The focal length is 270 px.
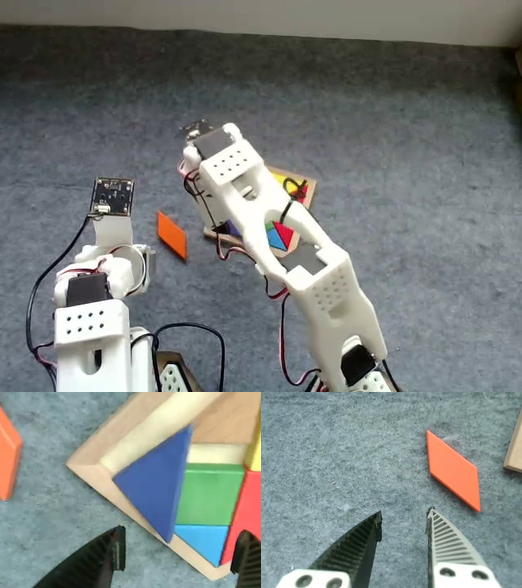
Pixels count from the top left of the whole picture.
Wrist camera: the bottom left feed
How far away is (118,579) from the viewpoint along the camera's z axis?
18.9cm

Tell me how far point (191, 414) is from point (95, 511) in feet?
0.25

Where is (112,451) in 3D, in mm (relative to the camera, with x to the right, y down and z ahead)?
(-9, -19, 133)

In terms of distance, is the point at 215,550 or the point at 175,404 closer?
the point at 175,404

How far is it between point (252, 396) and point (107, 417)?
0.06m

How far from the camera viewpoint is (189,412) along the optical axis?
0.12 m

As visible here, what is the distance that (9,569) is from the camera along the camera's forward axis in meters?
0.18

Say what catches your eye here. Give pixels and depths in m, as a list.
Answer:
- wooden tray (149, 410): 0.114 m

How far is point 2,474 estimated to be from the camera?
0.442ft

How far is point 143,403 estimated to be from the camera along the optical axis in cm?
11.2

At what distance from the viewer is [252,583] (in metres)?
0.09

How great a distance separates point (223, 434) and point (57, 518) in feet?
0.33

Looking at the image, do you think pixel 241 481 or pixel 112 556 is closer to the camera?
pixel 112 556

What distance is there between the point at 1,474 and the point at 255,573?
11.7 cm

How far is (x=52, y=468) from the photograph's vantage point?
0.14 m

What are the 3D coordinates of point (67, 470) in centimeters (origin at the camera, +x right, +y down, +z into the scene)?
(-3.2, -1.0, 14.3)

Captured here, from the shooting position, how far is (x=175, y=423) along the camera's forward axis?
123 millimetres

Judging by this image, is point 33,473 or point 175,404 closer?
point 175,404
